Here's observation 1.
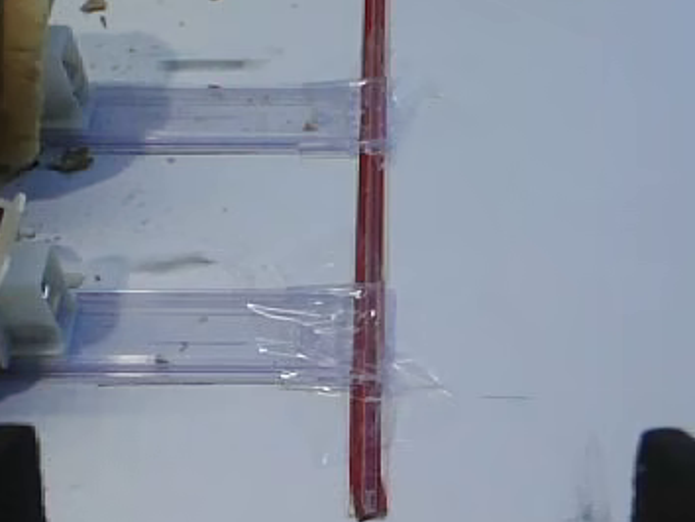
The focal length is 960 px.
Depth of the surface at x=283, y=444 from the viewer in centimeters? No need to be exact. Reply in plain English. By my estimate, the surface at x=283, y=444 is 32 cm from the camera.
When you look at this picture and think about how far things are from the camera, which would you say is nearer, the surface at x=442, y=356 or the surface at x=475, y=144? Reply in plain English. When the surface at x=442, y=356 and the surface at x=475, y=144 are compared by distance to the camera, the closer is the surface at x=442, y=356.
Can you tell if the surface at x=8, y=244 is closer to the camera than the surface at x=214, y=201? yes
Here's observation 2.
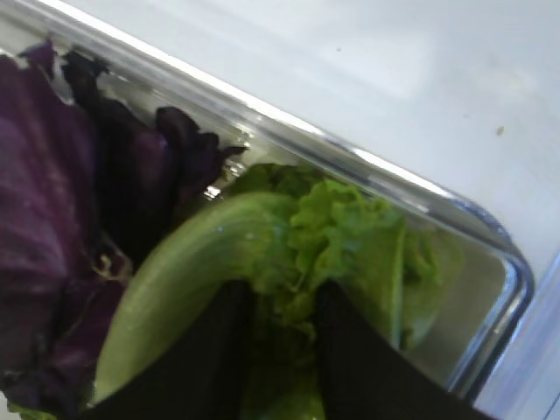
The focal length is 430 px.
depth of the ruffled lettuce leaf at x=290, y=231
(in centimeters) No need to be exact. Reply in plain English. The distance between the camera and the ruffled lettuce leaf at x=290, y=231 comes out to 11 cm.
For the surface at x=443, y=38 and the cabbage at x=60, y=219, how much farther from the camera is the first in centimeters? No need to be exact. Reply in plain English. Along the depth axis, the surface at x=443, y=38 lies beyond the cabbage at x=60, y=219 by 4 cm.
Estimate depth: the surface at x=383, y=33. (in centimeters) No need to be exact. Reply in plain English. From where the picture was taken, the surface at x=383, y=33 is about 14 cm away.
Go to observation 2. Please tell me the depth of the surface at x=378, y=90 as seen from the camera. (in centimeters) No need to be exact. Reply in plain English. The surface at x=378, y=90 has a depth from the camera of 14 cm.
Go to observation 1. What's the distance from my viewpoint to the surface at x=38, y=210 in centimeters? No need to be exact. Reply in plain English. The surface at x=38, y=210 is at a depth of 38 cm.
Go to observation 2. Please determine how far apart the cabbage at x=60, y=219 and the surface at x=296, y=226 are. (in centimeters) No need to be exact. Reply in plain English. The real-world distance between the cabbage at x=60, y=219 and the surface at x=296, y=226 is approximately 6 cm.
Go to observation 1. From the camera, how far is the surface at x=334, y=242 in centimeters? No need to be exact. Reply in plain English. By my estimate, the surface at x=334, y=242 is 37 cm from the camera.
